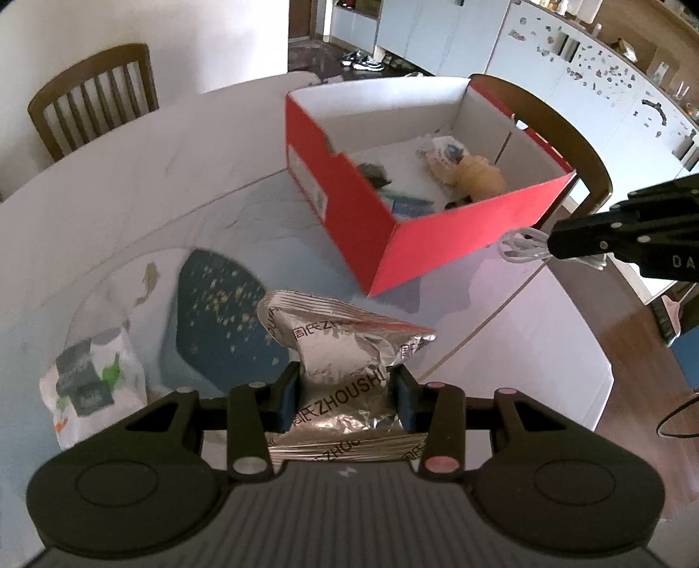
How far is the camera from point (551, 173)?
1.101 feet

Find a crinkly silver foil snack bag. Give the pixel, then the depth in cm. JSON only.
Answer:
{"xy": [345, 350], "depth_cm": 13.3}

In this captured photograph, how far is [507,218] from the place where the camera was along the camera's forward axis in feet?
1.018

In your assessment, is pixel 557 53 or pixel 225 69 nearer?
pixel 225 69

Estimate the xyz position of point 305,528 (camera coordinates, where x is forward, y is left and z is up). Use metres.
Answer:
(0.043, 0.007, -0.039)

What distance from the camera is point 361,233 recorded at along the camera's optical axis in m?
0.274

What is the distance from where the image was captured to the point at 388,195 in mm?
367

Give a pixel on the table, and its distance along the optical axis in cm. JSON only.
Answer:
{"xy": [503, 332], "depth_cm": 31.2}

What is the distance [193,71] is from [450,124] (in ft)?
3.335

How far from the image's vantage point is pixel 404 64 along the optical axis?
6.850 feet

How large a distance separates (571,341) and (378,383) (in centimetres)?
31.5

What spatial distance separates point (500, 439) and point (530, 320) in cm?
30.0

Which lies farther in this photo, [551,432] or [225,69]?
[225,69]

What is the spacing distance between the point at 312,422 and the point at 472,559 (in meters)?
0.099

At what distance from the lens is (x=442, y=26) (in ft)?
5.025

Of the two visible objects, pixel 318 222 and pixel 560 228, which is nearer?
pixel 560 228

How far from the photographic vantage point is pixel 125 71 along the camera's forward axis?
70.0 cm

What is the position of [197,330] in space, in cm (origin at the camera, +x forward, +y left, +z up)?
(28.0, 13.6, -3.6)

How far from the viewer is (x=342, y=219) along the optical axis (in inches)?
11.71
